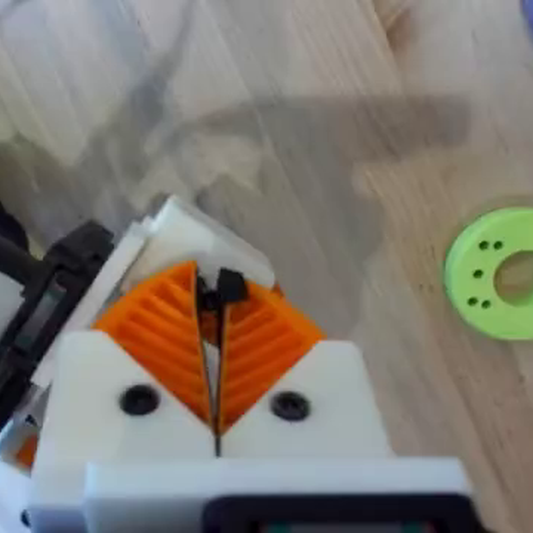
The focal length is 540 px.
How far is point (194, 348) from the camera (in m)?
0.163
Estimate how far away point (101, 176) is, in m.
0.387
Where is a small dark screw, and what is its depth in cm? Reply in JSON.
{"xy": [290, 407], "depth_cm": 13.6}
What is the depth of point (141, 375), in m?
0.145
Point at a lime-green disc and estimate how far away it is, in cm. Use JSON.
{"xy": [514, 230], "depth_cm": 34.1}
